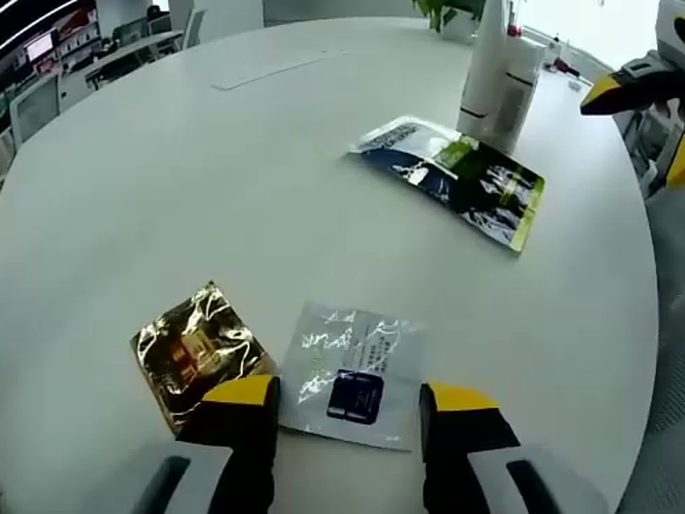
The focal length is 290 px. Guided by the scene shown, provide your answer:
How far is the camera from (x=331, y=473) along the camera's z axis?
10.0cm

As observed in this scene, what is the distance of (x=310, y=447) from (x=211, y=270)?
0.111m

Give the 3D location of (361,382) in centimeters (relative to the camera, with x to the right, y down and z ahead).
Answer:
(0.9, 5.7, 12.6)

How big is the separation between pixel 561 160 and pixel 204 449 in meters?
0.398

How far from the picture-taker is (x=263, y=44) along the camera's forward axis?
0.553 metres

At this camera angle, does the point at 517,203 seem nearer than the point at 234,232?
No

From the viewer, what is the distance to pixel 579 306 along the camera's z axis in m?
0.149

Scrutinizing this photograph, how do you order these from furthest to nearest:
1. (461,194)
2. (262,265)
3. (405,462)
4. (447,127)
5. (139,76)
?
(139,76), (447,127), (461,194), (262,265), (405,462)

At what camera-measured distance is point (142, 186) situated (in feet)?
0.693

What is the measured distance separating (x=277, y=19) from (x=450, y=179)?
11.931 ft

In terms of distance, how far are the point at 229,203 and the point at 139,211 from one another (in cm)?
8.1

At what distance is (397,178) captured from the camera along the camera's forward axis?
215 millimetres

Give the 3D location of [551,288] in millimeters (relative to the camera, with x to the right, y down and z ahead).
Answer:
(139, 21, 157)

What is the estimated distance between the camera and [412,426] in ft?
0.370

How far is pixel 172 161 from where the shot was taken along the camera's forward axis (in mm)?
231

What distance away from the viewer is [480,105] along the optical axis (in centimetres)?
22.4

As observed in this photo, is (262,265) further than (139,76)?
No

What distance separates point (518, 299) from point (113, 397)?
23.9cm

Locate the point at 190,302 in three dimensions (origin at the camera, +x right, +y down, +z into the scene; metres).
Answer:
(-0.084, 0.025, 0.147)

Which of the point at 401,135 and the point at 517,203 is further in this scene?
the point at 401,135

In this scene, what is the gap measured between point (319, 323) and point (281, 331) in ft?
0.063

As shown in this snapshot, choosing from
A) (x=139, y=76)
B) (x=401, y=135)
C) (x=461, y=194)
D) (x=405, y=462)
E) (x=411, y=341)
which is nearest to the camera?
(x=405, y=462)

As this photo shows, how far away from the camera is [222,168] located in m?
0.222
